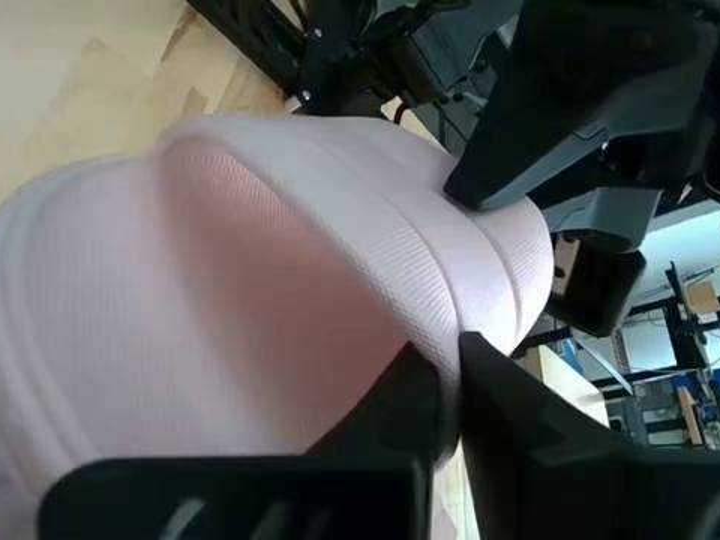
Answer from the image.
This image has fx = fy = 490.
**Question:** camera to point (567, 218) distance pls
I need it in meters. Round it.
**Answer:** about 0.16 m

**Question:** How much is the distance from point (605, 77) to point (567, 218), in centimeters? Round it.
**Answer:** about 5 cm

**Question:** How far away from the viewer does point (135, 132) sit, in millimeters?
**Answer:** about 352 mm

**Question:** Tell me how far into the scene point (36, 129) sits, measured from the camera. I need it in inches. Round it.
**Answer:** about 12 in

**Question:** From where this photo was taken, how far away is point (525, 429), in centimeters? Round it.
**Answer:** about 6 cm

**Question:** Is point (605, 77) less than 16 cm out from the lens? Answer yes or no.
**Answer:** yes

